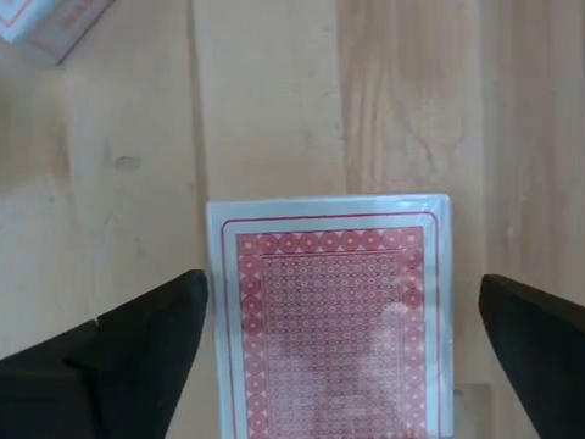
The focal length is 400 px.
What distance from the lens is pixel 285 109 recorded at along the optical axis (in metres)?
0.12

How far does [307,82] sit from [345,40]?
1.7 centimetres

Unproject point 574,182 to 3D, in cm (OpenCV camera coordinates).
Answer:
(9.0, -1.2, 12.1)

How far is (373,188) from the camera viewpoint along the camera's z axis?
12.4cm

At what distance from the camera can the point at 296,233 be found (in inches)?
4.67

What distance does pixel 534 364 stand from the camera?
0.08 m

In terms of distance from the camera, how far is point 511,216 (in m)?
0.12

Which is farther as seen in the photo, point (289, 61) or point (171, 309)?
point (289, 61)

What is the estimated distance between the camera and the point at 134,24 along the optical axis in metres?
0.12

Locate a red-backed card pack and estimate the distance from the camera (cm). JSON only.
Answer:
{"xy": [333, 318], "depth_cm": 11.9}

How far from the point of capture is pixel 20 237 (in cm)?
13.1

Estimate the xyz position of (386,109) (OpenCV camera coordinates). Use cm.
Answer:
(3.0, -3.4, 12.3)

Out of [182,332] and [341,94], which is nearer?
[182,332]

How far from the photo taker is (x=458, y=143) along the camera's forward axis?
0.401 ft

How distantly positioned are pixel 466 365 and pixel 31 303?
14.4cm

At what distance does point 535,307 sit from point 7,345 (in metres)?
0.16

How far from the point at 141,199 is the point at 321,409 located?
3.40 inches
